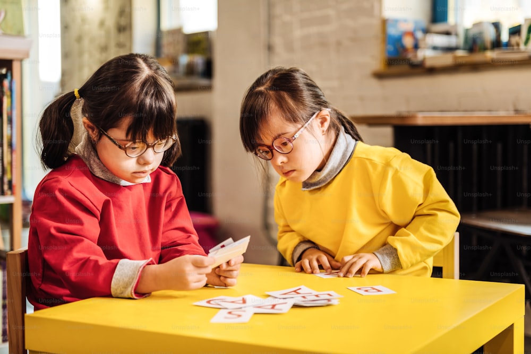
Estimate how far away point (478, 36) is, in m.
2.79
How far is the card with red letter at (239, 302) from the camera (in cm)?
105.8
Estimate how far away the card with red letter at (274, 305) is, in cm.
100.0
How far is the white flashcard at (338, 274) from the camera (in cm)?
131.1
